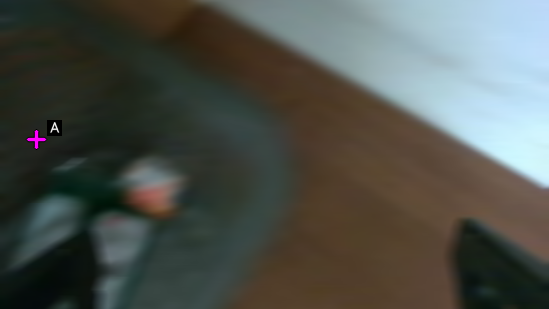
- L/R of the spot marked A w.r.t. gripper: Left.
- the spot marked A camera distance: 39.4 cm.
